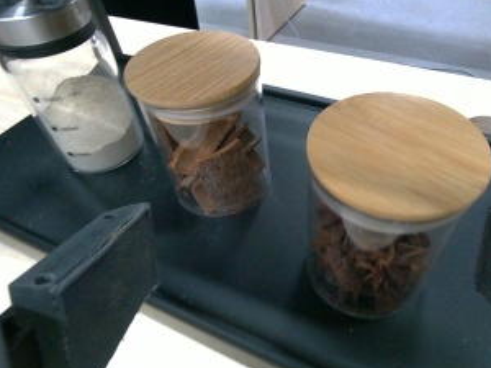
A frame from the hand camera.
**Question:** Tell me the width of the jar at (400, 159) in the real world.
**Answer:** Approximately 2.2 inches

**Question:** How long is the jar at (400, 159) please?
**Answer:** Approximately 3.9 inches

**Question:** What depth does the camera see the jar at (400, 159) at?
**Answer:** Approximately 5.1 inches

